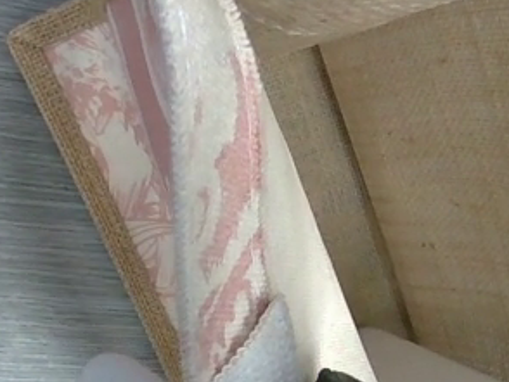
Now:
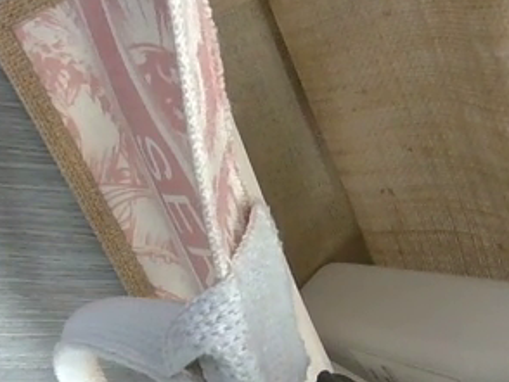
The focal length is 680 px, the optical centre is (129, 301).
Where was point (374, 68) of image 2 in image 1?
[421, 116]
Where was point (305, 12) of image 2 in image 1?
[347, 50]
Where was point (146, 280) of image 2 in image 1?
[168, 323]
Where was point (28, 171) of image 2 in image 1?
[43, 208]
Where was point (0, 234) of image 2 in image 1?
[11, 273]
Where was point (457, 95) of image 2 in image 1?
out of view
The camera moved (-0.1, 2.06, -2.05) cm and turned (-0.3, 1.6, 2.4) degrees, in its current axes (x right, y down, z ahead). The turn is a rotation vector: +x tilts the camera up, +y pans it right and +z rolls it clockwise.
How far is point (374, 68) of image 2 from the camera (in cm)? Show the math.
Same point in image 1: (421, 116)
Lens distortion: small
With the camera's turn undone = (421, 116) rotated by (0.3, -1.6, -2.4) degrees = (391, 103)
Disparity in y = 103 − 68 = 35 px
Pixels from centre = 103 − 301 = -198 px
Depth = (focal length × move down − pixels from centre × move ahead) / disparity = (680 × 2.06 − (-198) × (-2.05)) / 35 = (1400.8 − 405.9) / 35 = 994.9 / 35 = 28.4 cm
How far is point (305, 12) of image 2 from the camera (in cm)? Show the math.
Same point in image 1: (347, 50)
Lens distortion: small
With the camera's turn undone = (347, 50) rotated by (0.3, -1.6, -2.4) degrees = (316, 40)
Disparity in y = 40 − 12 = 28 px
Pixels from centre = 40 − 301 = -261 px
Depth = (focal length × move down − pixels from centre × move ahead) / disparity = (680 × 2.06 − (-261) × (-2.05)) / 28 = (1400.8 − 535.05) / 28 = 865.75 / 28 = 30.9 cm
